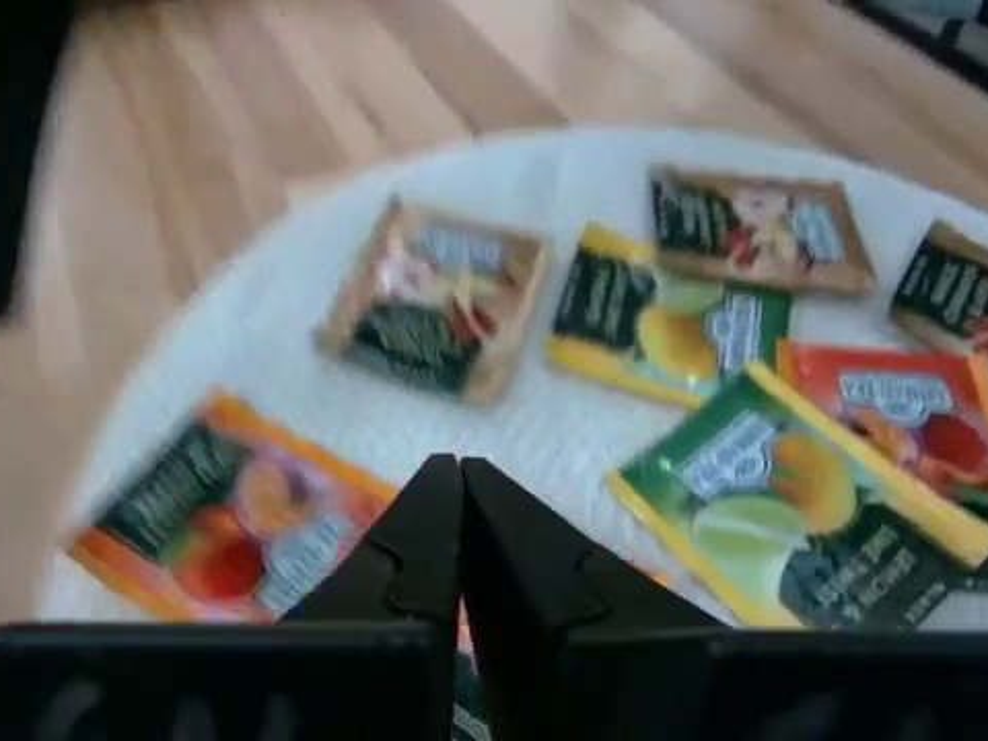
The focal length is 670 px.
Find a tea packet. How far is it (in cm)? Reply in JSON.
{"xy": [748, 229], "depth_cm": 25.1}
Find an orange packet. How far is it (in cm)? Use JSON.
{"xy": [912, 400], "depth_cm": 20.7}
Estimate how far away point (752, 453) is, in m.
0.197
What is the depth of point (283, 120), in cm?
30.4
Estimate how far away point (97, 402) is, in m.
0.218
